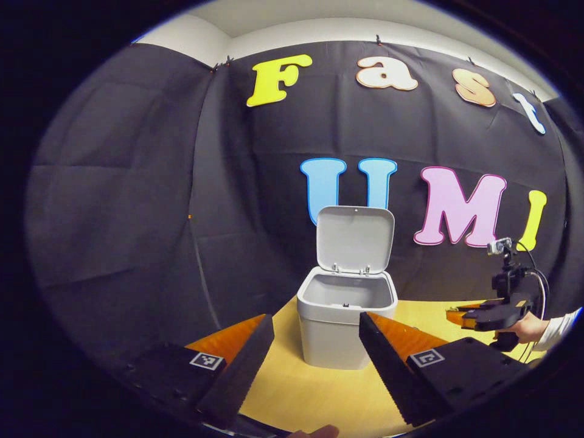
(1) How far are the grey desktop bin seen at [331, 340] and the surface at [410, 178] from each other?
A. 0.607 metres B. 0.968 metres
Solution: A.
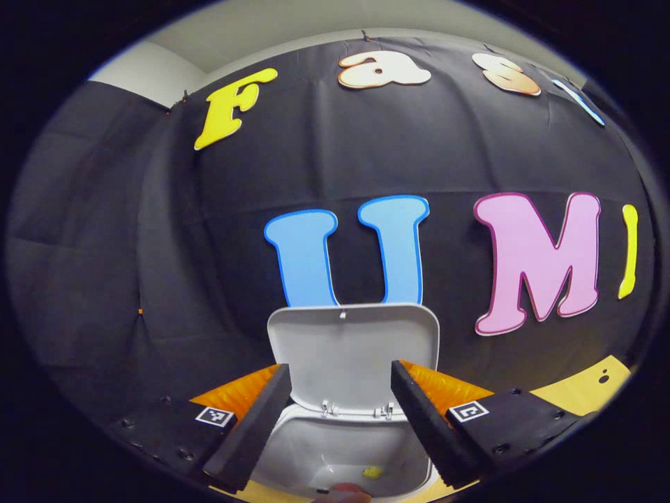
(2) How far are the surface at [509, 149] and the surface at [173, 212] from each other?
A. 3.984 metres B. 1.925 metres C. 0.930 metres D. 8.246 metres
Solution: C.
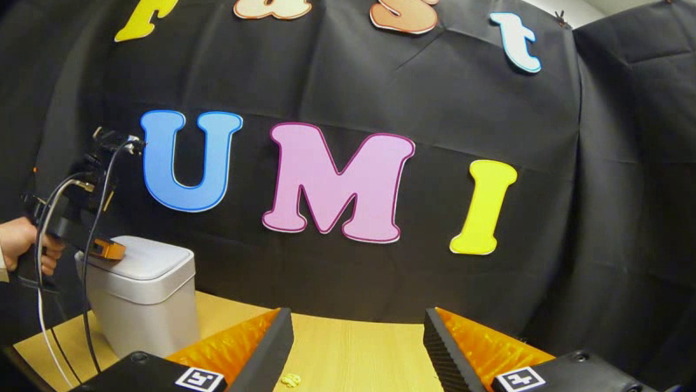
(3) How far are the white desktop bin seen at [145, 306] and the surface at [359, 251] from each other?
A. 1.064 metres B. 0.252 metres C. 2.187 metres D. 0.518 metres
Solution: D.
